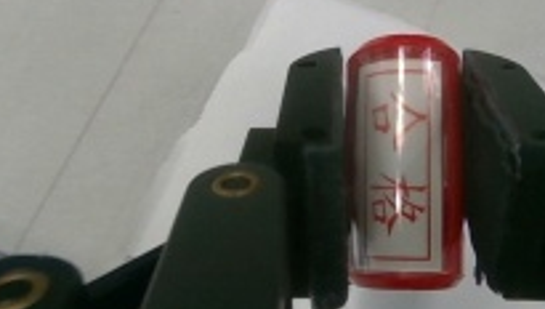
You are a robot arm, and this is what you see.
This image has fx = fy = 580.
The estimated depth of the spot at (89,254) from the camera is 185 mm.
From the lens, the spot at (150,14) is about 208 mm away.
The depth of the spot at (158,107) is 198 mm.
Along the camera's viewing axis, the spot at (487,297) is 169 mm out.
The z-distance from the camera to the spot at (97,25) is 208 mm.
Seen from the camera, the spot at (267,217) lies at a depth of 75 mm.
